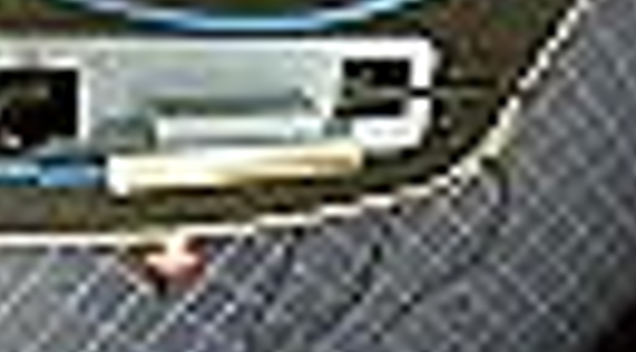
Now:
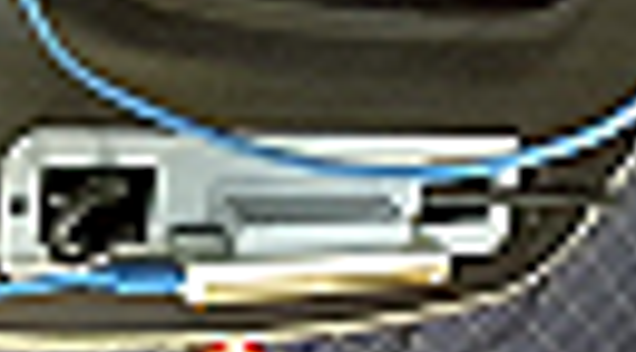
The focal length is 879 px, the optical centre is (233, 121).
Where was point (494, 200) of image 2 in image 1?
[411, 95]
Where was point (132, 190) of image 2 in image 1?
[55, 93]
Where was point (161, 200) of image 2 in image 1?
[84, 101]
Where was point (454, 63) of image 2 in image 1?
out of view
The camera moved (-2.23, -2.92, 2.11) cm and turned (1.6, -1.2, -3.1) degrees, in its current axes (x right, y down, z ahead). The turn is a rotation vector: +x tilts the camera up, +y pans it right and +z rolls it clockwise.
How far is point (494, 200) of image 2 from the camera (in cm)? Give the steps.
Match in image 1: (411, 95)
Lens distortion: small
With the camera's turn undone = (411, 95) rotated by (-1.6, 1.2, 3.1) degrees = (431, 130)
Shift in y = 130 - 200 = -70 px
Pixels from centre = 130 - 121 = 9 px
Depth = (focal length * move down - pixels from centre * move ahead) / shift = (879 * (-2.92) - 9 * 2.11) / (-70) = (-2566.68 - 18.99) / (-70) = -2585.67 / (-70) = 36.9 cm
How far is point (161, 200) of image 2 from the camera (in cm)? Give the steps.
Match in image 1: (84, 101)
Lens distortion: small
With the camera's turn undone = (84, 101) rotated by (-1.6, 1.2, 3.1) degrees = (104, 118)
Shift in y = 118 - 200 = -82 px
Pixels from centre = 118 - 121 = -3 px
Depth = (focal length * move down - pixels from centre * move ahead) / shift = (879 * (-2.92) - (-3) * 2.11) / (-82) = (-2566.68 - (-6.33)) / (-82) = -2560.35 / (-82) = 31.2 cm
